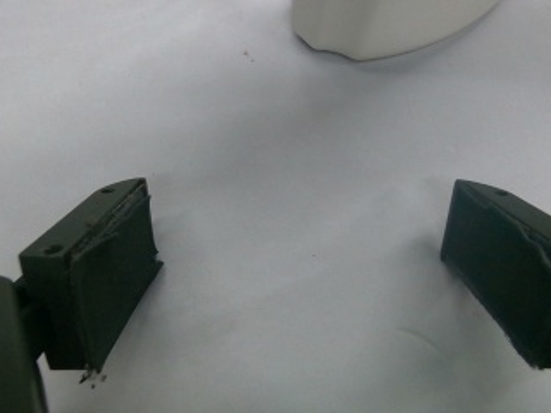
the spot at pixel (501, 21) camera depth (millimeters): 142
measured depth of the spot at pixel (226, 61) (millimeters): 133
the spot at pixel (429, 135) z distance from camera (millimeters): 121
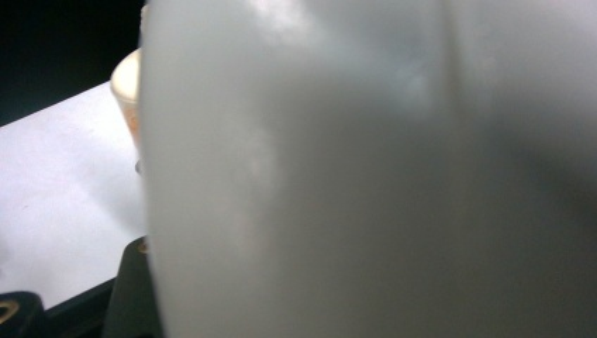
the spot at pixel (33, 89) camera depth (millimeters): 549
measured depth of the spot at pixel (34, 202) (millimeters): 339
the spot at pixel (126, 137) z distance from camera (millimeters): 414
